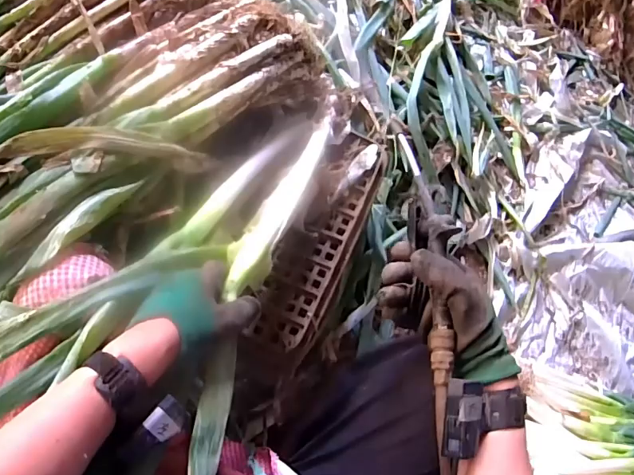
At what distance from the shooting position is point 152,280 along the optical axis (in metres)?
0.450

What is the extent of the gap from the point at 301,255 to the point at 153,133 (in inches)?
10.76

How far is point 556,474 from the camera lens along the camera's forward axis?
71.7cm

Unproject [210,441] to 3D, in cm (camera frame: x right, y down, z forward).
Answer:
(-9.2, 18.4, 41.0)

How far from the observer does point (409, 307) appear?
1.602ft

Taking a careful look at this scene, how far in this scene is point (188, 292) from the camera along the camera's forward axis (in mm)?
437

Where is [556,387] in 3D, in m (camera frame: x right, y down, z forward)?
(0.544, 0.304, 0.954)

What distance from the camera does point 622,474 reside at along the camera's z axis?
2.349 feet

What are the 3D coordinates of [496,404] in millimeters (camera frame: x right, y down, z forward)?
(171, 145, 412)

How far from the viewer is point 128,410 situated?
1.163 ft

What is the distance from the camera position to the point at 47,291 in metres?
0.424

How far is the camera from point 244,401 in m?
0.799

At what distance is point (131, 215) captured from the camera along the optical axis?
0.576m
